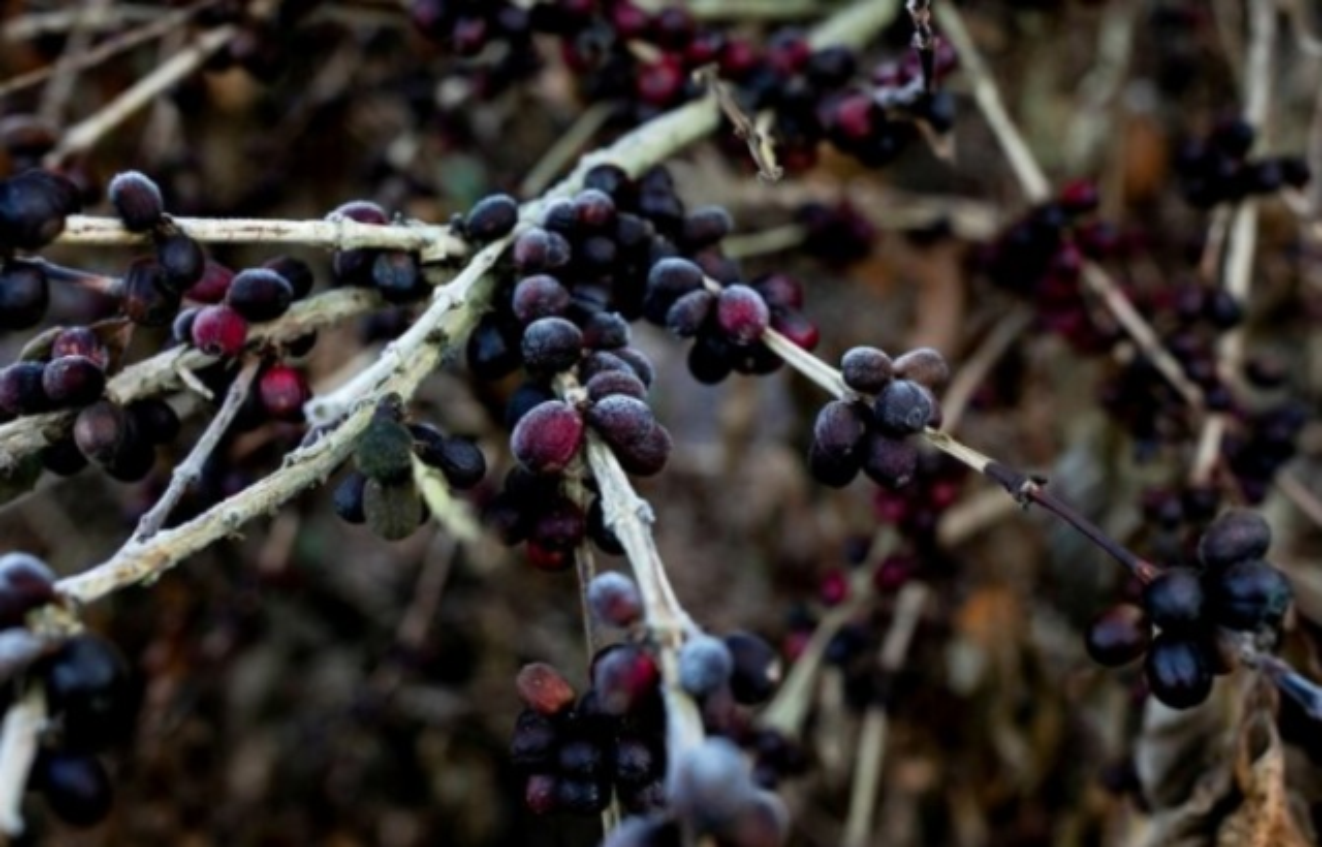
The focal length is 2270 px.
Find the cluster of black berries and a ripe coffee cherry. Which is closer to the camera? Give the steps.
Cluster of black berries: pixel (1197, 612), depth ≈ 37.2 cm
Ripe coffee cherry: pixel (89, 693), depth ≈ 31.7 cm
Comparison: 31.7 < 37.2
Closer: ripe coffee cherry
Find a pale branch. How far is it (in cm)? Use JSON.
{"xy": [279, 232], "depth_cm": 37.3}
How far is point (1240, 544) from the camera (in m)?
0.38
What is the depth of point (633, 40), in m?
0.49
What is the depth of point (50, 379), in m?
0.37
